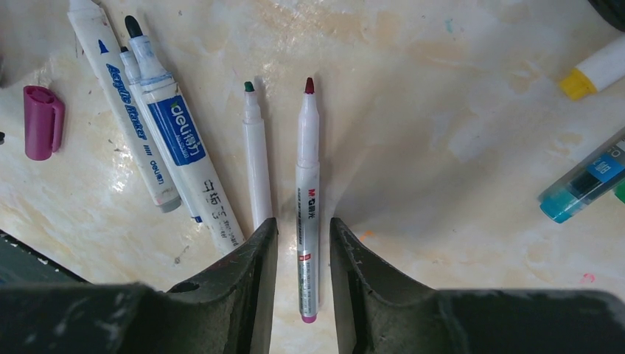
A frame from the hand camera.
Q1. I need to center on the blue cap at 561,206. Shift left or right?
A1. right

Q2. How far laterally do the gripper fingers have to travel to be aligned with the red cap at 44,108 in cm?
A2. left by 12.3

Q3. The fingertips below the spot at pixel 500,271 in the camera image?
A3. no

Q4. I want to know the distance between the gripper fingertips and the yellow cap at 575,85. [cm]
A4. 11.0

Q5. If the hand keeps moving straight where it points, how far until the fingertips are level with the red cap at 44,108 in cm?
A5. 4.2

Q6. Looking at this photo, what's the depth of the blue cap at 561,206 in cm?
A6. 11.3

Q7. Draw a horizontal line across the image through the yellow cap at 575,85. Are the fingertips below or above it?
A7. below

